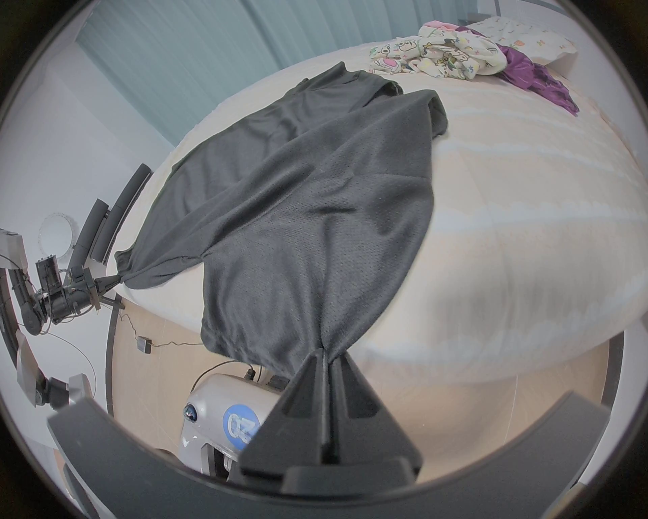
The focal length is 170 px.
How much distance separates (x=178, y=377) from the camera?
2.082 ft

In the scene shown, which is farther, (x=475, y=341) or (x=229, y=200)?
(x=229, y=200)

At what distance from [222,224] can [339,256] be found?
0.105 meters

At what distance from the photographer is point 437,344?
0.077 meters

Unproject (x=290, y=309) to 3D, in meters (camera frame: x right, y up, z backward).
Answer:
(-0.020, -0.030, -0.104)

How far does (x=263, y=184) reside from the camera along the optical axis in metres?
0.141

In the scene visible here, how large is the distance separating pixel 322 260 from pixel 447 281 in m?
0.072

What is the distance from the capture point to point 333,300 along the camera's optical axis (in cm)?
9.4

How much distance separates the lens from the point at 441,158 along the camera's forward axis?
0.112m

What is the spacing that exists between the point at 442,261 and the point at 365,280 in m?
0.045

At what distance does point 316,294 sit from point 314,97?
0.330 meters

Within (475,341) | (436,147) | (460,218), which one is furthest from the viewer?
(436,147)

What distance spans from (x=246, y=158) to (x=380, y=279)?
0.748 ft

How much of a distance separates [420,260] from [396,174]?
5.7cm

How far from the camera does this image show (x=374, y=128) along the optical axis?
0.103 metres

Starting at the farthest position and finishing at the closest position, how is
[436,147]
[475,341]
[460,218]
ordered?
1. [436,147]
2. [460,218]
3. [475,341]

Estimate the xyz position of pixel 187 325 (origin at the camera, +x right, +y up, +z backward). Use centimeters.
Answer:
(-15.5, -7.4, -16.1)

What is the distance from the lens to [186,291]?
0.154 meters

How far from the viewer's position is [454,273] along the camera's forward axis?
82 mm

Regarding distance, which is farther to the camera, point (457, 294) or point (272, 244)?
point (272, 244)

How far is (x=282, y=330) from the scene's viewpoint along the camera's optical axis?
10.3 cm

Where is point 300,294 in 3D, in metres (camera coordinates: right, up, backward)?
(-0.014, -0.021, -0.103)

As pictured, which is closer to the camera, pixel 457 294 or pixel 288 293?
pixel 457 294
